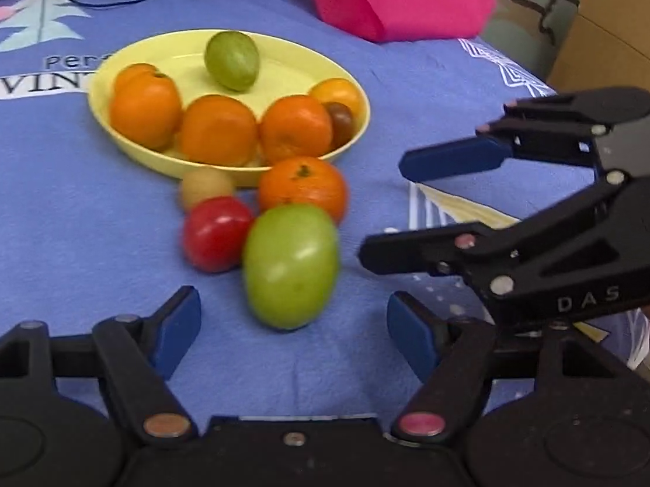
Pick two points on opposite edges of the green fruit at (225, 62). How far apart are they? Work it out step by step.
True span ≈ 4.0 cm
Edges: (204, 62), (260, 62)
Span in the image = 260 - 204 = 56 px
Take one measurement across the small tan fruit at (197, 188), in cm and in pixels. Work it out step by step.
True span ≈ 2.6 cm
Edges: (179, 195), (231, 177)
Span in the image = sqrt((231 - 179)^2 + (195 - 177)^2) = 55 px
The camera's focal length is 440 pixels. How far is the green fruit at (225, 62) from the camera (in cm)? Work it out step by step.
Distance from the camera = focal length * true span / span in the image = 440 * 4.0 / 56 = 31.4 cm
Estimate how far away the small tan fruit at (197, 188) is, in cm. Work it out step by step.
Distance from the camera = focal length * true span / span in the image = 440 * 2.6 / 55 = 20.8 cm
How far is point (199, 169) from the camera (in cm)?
19.9
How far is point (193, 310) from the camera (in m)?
0.14
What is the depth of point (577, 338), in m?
0.08
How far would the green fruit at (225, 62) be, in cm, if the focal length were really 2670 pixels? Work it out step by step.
Distance from the camera = focal length * true span / span in the image = 2670 * 4.0 / 56 = 190.7 cm
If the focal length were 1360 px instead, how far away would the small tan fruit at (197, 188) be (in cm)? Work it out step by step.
Distance from the camera = focal length * true span / span in the image = 1360 * 2.6 / 55 = 64.3 cm
